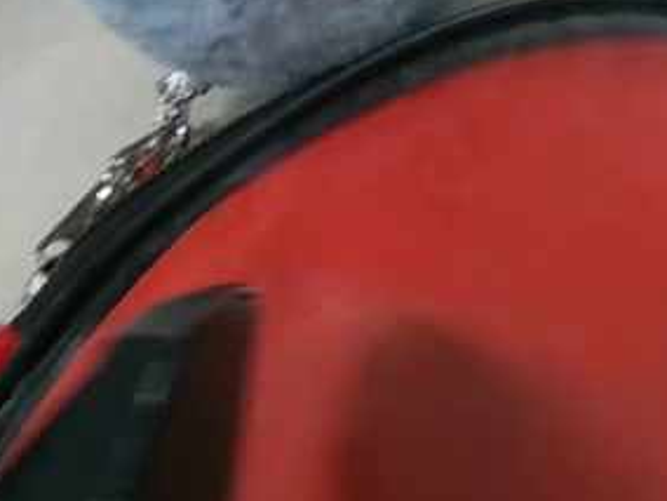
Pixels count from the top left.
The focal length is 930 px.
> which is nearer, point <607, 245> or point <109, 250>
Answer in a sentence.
Between point <607, 245> and point <109, 250>, the one that comes first in depth is point <607, 245>.
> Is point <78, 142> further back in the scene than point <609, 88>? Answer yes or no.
yes
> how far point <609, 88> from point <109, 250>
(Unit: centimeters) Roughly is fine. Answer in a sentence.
Between point <609, 88> and point <109, 250>, the distance is 8 centimetres.
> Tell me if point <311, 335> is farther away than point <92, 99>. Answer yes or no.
no
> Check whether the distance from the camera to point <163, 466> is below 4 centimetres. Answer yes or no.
no
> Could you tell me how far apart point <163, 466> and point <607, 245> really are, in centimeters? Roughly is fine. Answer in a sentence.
Between point <163, 466> and point <607, 245>, the distance is 7 centimetres.
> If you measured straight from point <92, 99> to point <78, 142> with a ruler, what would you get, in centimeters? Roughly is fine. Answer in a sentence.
The 3D distance between point <92, 99> and point <78, 142> comes to 1 centimetre.
